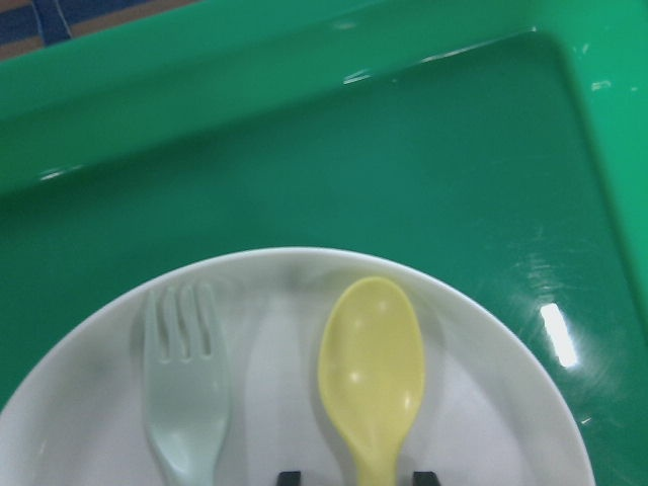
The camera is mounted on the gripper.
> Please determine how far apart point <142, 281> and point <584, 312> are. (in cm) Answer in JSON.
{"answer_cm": 14.5}
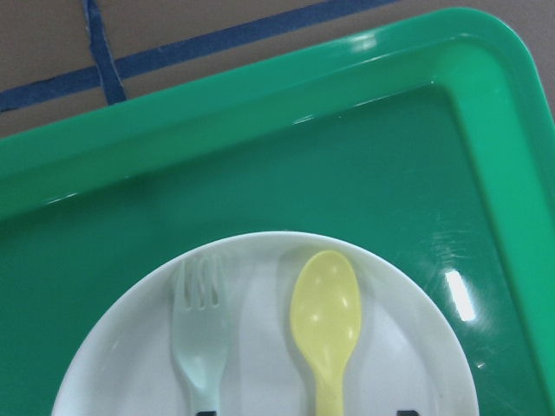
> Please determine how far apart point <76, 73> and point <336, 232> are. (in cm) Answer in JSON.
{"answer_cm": 14.2}
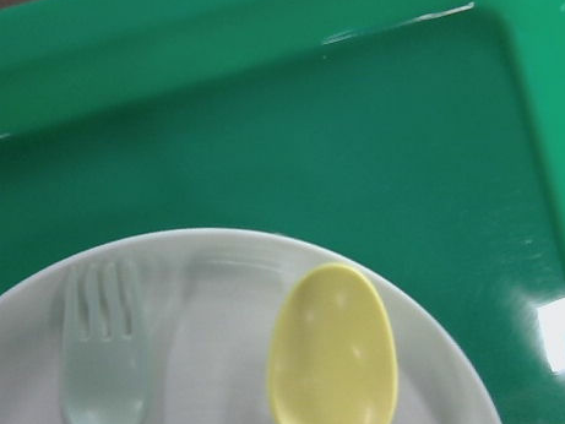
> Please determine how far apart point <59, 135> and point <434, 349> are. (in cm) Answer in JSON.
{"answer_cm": 13.1}
